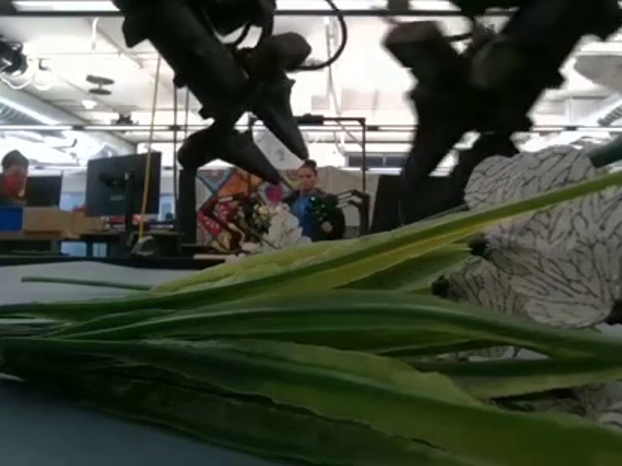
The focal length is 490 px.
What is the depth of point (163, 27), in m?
0.472
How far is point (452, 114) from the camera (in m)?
0.326
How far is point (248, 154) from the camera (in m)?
0.510
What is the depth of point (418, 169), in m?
0.342
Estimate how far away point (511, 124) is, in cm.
36.8
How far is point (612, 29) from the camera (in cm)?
37.7
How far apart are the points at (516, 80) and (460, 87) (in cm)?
4.5
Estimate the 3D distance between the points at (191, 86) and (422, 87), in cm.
24.7
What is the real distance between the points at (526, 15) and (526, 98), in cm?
6.2
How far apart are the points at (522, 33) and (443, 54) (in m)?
0.083
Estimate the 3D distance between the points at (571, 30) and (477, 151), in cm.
10.7
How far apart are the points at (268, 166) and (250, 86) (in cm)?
8.5
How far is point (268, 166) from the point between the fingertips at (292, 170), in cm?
3.1
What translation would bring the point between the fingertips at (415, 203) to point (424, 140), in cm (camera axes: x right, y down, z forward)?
0.4, -4.5, -1.3
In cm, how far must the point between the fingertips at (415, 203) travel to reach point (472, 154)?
6.6
